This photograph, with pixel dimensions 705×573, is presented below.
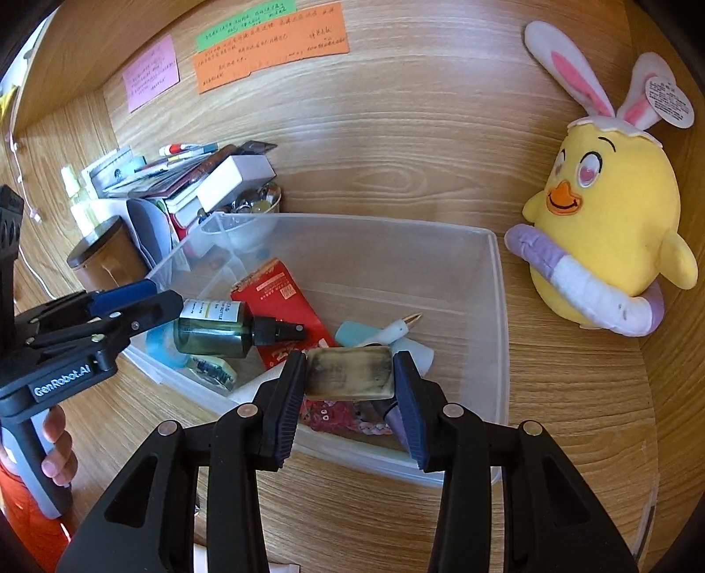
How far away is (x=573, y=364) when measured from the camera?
0.517ft

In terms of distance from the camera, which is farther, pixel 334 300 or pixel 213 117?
pixel 213 117

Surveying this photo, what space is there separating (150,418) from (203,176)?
0.252m

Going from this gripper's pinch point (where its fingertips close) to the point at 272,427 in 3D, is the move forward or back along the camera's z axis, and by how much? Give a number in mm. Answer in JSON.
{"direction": "back", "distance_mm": 60}

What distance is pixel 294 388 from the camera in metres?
0.090

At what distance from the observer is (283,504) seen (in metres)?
0.126

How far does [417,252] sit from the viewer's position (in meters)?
0.202

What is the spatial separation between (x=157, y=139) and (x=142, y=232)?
202mm

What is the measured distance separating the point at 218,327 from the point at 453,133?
0.275 metres

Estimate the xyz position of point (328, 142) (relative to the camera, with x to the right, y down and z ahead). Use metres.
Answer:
(-0.021, -0.170, 0.276)

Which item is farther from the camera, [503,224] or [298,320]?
[503,224]

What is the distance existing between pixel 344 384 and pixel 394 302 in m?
0.130

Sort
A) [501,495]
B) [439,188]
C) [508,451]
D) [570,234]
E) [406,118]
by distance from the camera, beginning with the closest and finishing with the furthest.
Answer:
1. [508,451]
2. [501,495]
3. [570,234]
4. [406,118]
5. [439,188]

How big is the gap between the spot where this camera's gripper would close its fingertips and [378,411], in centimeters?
3.7

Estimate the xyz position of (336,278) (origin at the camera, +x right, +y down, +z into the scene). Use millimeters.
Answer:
(-10, -13, 253)

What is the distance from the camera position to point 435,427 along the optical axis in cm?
7.2

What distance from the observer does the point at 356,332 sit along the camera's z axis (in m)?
0.198

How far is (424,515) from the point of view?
0.370 ft

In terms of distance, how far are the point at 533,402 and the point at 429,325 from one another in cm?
10.4

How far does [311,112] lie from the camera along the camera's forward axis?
0.253 m

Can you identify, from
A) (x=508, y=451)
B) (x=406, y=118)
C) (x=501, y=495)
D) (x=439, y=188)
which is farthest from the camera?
(x=439, y=188)

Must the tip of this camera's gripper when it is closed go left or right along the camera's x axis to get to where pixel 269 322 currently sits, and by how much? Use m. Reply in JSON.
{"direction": "left", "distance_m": 0.056}

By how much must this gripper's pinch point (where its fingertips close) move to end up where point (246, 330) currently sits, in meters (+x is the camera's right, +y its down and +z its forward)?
(-0.068, -0.011, 0.041)

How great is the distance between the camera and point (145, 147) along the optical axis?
1.071 ft

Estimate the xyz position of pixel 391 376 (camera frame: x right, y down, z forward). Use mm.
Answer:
(19, 37, 115)

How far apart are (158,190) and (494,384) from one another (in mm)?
347

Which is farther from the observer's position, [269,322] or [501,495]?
[269,322]
